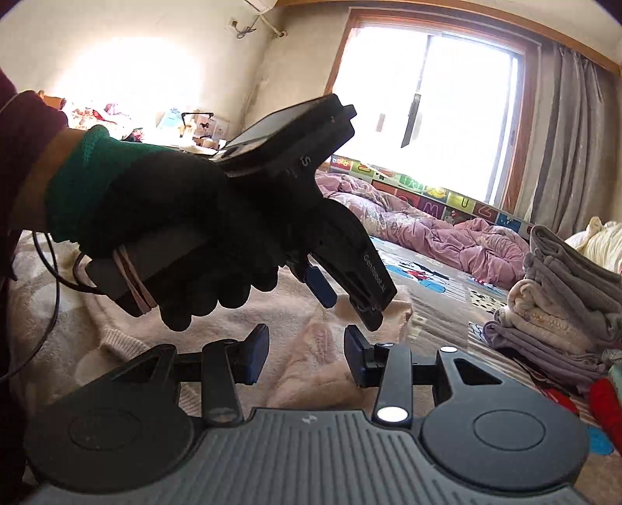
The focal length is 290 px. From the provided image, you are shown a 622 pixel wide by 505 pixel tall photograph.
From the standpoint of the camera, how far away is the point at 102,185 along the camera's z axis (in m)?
0.114

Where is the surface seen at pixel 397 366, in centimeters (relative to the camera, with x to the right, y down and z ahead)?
(2.7, 3.1, 7.8)

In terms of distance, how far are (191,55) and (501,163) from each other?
92.20 inches

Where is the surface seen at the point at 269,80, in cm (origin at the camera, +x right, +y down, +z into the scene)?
(-33.3, -162.0, 221.1)

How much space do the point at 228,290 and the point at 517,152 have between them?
2035 mm

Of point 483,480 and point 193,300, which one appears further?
point 193,300

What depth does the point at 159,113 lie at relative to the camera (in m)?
1.644

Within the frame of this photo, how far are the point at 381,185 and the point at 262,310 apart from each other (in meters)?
1.732

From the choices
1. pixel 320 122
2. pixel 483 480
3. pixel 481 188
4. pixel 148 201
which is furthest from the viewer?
pixel 481 188

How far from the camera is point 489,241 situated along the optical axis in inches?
53.38

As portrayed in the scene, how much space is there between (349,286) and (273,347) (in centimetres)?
9.6

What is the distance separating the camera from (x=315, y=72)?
2.017 meters

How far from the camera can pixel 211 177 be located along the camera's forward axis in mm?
140

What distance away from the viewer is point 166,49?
142.6 cm

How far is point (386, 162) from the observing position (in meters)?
1.916

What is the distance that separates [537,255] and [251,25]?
8.911ft

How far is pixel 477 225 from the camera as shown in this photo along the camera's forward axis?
58.92 inches

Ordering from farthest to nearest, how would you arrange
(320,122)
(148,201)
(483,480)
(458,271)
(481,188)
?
(481,188)
(458,271)
(320,122)
(148,201)
(483,480)

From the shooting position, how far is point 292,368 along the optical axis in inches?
8.31

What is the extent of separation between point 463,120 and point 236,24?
1.969 m

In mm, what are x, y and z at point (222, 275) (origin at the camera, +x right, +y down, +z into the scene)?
(-49, 7, 164)

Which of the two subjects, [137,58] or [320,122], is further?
[137,58]
